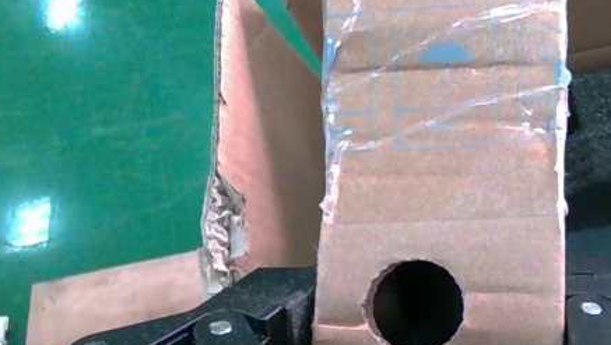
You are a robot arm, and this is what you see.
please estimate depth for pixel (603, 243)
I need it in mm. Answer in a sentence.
Pixel (603, 243) appears at a camera distance of 436 millimeters.
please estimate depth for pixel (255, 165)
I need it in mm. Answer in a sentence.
Pixel (255, 165) appears at a camera distance of 313 millimeters.
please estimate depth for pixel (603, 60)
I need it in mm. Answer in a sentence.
Pixel (603, 60) appears at a camera distance of 399 millimeters.
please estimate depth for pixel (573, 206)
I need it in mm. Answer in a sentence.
Pixel (573, 206) appears at a camera distance of 403 millimeters.
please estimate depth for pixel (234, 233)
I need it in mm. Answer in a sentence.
Pixel (234, 233) appears at a camera distance of 279 millimeters.
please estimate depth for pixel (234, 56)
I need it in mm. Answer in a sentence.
Pixel (234, 56) appears at a camera distance of 326 millimeters.
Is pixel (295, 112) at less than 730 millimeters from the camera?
yes
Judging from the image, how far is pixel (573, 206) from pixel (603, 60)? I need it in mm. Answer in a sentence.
The direct distance between pixel (573, 206) and pixel (603, 60) works out to 103 millimeters.
